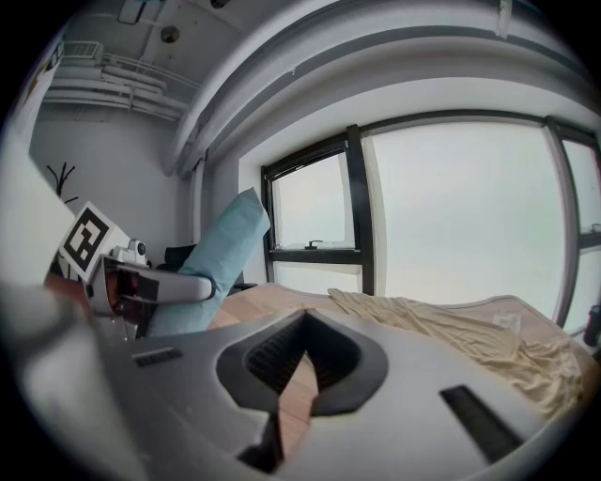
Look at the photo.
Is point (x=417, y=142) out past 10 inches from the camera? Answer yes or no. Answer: yes
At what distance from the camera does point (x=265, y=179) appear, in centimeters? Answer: about 132 centimeters
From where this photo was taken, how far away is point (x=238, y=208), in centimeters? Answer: about 17 centimeters
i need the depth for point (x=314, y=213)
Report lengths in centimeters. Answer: about 113 centimeters
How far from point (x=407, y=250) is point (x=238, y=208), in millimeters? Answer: about 953 millimeters
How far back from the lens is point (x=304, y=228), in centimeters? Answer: about 119 centimeters
